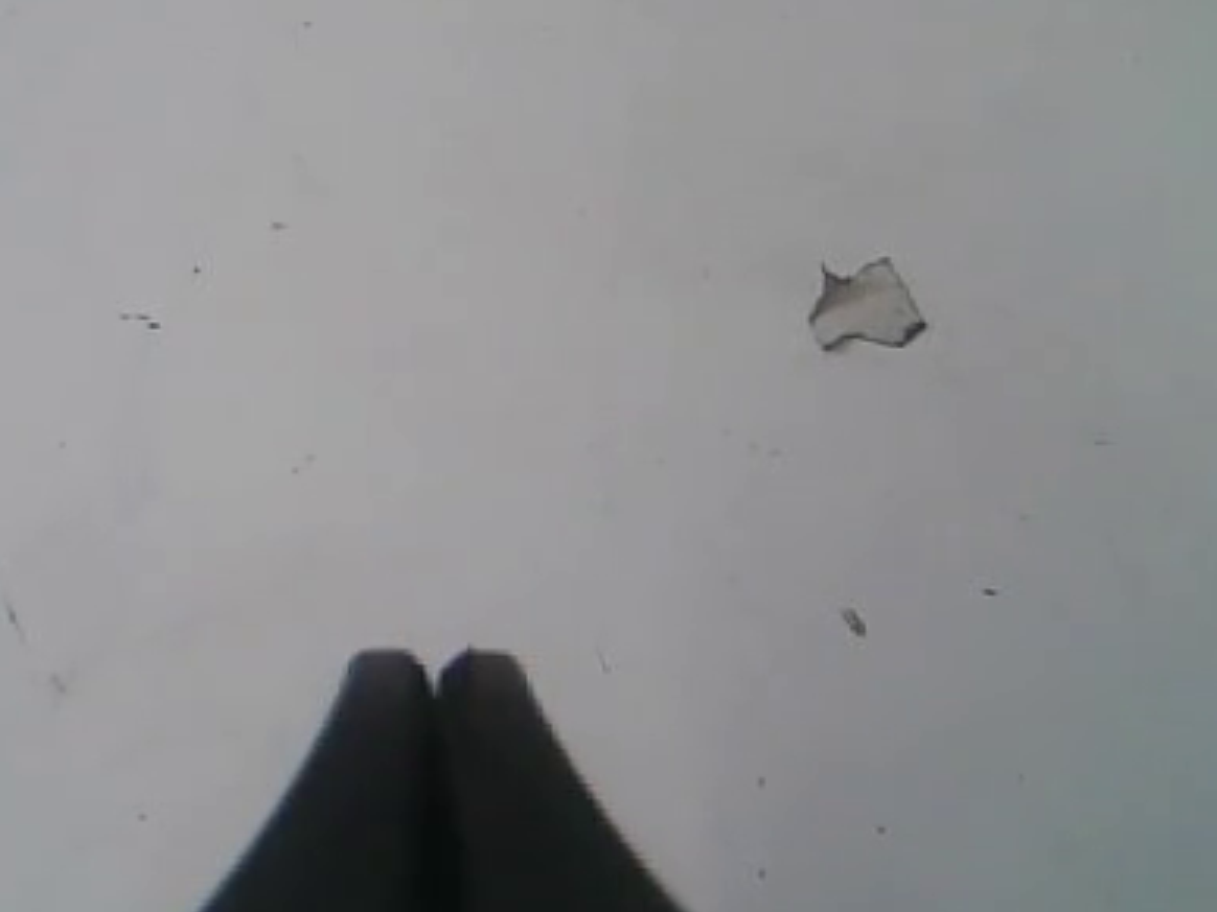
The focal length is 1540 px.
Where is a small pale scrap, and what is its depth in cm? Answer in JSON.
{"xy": [867, 305], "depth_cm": 29.5}
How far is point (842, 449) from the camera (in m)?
0.273
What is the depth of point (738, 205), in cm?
31.5
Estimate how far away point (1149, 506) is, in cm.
26.0
